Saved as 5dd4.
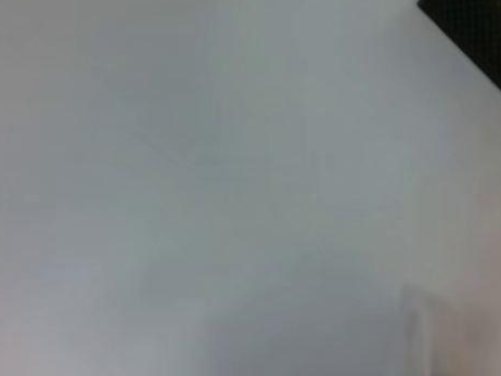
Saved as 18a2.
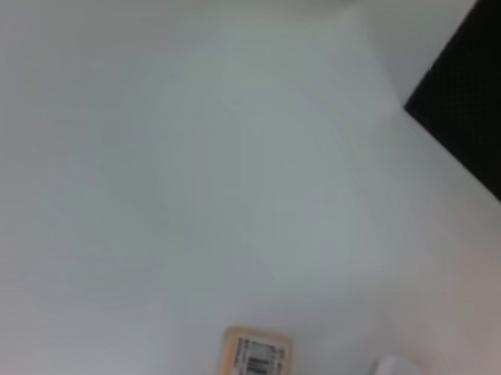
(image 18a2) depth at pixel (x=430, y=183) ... 9 inches.
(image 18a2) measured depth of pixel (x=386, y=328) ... 9 inches.
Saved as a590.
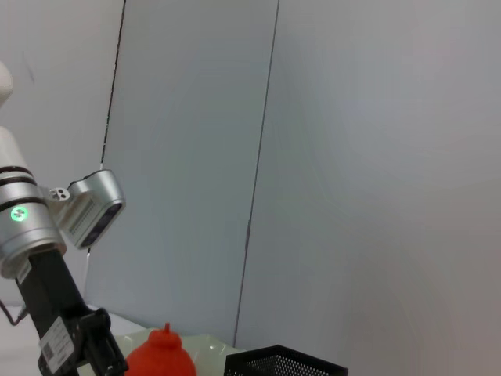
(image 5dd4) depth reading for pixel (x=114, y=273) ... 8 inches.
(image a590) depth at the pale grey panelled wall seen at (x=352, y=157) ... 27 inches.
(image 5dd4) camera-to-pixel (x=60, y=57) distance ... 8 inches.
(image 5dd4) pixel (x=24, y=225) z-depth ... 8 inches.
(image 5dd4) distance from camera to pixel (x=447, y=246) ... 8 inches.
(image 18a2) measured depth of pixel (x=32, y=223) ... 9 inches.
